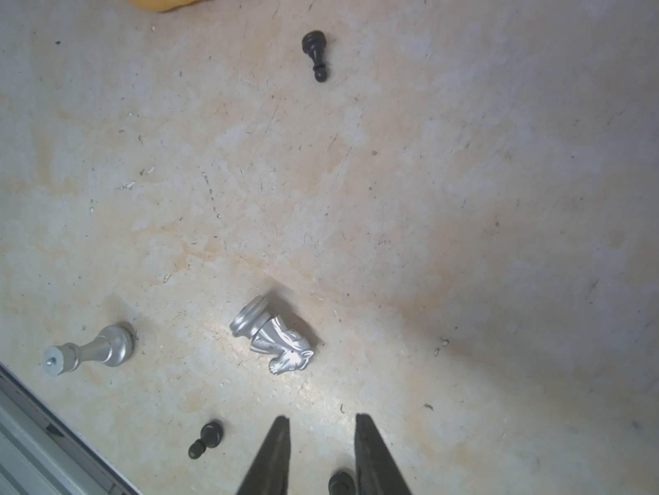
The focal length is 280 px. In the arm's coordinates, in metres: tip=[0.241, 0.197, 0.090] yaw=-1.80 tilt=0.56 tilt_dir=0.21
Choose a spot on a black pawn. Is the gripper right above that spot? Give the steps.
Black pawn: pixel (313, 43)
Going straight down, the gripper lands at: (357, 351)
Error right in the image: about -0.027 m
Error up in the image: about 0.176 m
Image right, in the arm's axes = (cos(yaw), sin(yaw)) = (cos(-1.80), sin(-1.80)) = (-0.227, -0.974)
Image up, in the arm's axes = (-sin(yaw), cos(yaw)) = (0.974, -0.227)
Move = error right * image right + error up * image up = -0.027 * (-0.227, -0.974) + 0.176 * (0.974, -0.227) = (0.178, -0.014) m
Target = tip + move = (0.241, 0.197) + (0.178, -0.014) = (0.419, 0.183) m
Length of the move = sqrt(0.178^2 + (-0.014)^2) = 0.179 m
Lined up (within 0.02 m)? 0.179 >= 0.02, so no
